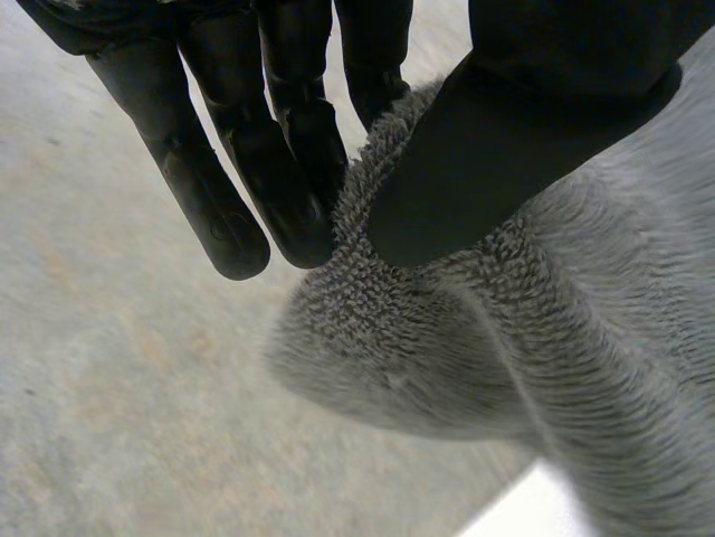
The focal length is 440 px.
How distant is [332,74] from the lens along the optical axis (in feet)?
2.255

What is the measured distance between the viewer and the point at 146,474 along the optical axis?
0.535 m

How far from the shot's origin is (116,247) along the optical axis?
57.4 cm

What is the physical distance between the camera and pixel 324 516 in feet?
1.863

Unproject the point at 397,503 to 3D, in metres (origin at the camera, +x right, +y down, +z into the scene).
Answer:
(0.052, 0.313, 0.589)

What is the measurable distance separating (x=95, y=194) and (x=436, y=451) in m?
0.581

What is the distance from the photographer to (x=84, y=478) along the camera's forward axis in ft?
1.711

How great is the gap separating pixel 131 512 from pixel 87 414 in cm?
13.0

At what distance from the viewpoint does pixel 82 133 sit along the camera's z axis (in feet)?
1.933

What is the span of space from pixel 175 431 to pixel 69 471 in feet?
0.410

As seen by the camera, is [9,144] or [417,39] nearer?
[9,144]

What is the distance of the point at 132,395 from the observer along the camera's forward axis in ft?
1.796

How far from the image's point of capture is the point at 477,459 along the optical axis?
62.1cm

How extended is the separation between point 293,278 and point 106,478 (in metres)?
0.334

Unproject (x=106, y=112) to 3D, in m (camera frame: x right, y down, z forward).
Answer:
(-0.348, -0.221, 0.601)

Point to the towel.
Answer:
[447, 336]
